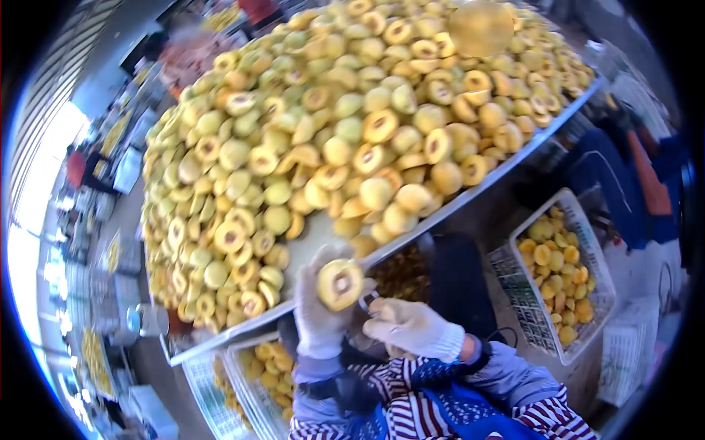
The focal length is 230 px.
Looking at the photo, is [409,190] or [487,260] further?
[487,260]

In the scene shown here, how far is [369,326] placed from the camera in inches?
10.24

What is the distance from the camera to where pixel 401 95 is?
16.48 inches

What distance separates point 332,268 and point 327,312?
0.210 feet

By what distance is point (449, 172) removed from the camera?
41.4 cm

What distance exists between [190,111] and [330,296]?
0.52 meters

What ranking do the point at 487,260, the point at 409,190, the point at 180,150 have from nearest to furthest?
the point at 409,190, the point at 180,150, the point at 487,260

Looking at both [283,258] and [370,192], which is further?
[283,258]

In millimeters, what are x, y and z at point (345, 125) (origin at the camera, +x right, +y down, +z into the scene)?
(-14, -197, 463)

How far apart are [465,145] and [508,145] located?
121mm

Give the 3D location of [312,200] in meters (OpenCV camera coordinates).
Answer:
(-0.085, -0.036, 0.489)

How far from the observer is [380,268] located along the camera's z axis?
813 mm

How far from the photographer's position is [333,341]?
0.956 ft

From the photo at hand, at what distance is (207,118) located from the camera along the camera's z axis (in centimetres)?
41.8

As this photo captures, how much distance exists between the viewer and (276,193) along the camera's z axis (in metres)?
0.50

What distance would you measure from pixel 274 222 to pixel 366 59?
46.1 cm

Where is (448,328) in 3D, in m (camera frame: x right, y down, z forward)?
(0.124, 0.143, 0.245)

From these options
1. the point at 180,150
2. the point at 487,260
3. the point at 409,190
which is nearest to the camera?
the point at 409,190

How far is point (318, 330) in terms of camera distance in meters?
0.28

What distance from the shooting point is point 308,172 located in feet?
1.67

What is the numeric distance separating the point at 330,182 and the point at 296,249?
0.670 feet

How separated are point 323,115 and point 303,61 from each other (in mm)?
189

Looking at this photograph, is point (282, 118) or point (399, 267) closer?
point (282, 118)
